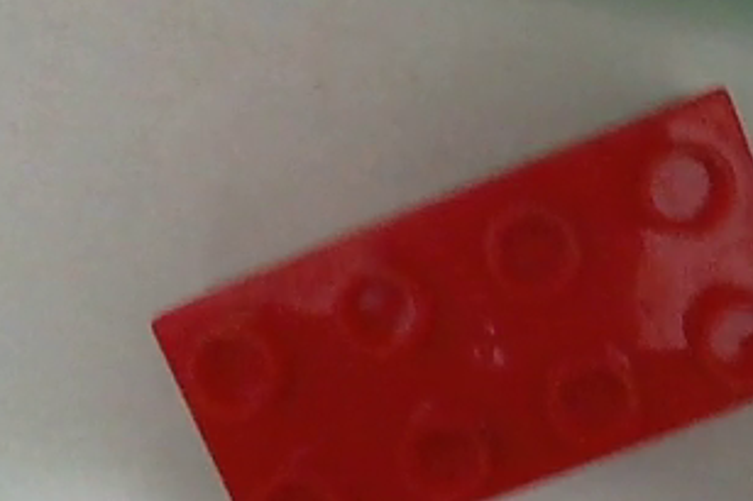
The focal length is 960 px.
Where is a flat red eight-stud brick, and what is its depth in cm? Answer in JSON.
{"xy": [487, 323], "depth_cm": 9.7}
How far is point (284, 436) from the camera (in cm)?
10.0
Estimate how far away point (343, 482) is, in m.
0.101
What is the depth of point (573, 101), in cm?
11.3
